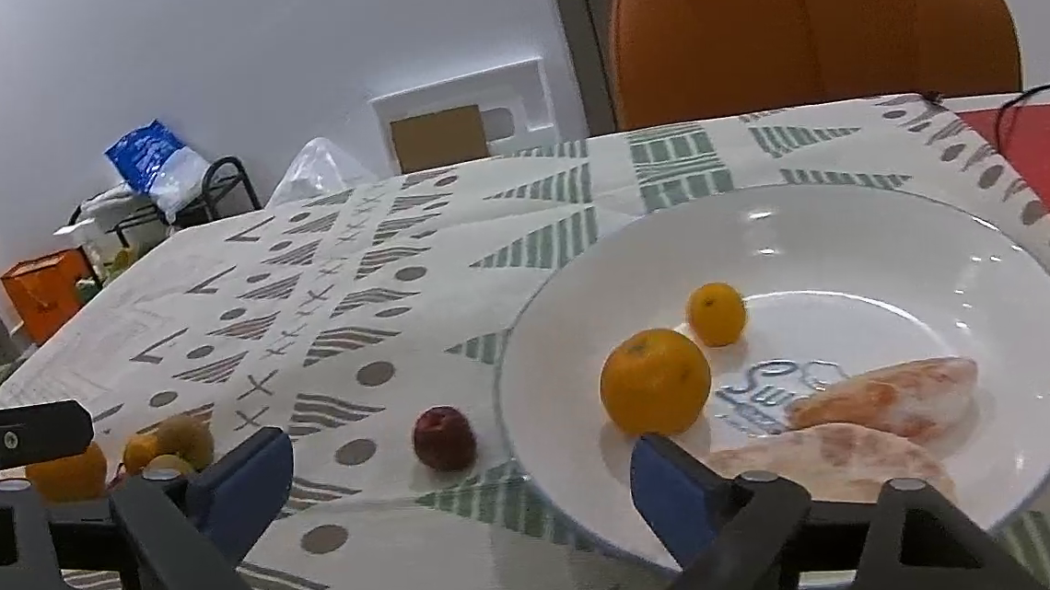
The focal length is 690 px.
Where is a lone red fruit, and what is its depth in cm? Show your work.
Pixel: (444, 437)
Endpoints: (440, 406), (448, 475)
Size in the image = sqrt((448 - 440)**2 + (475 - 406)**2) = 69 px
True size ~ 2.7 cm
Depth = focal length * true size / size in the image = 690 * 2.7 / 69 = 27.0 cm
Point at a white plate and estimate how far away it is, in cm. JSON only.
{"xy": [1010, 258], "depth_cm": 19.7}
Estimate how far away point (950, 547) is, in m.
0.07
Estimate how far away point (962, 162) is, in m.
0.30
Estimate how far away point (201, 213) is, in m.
1.96
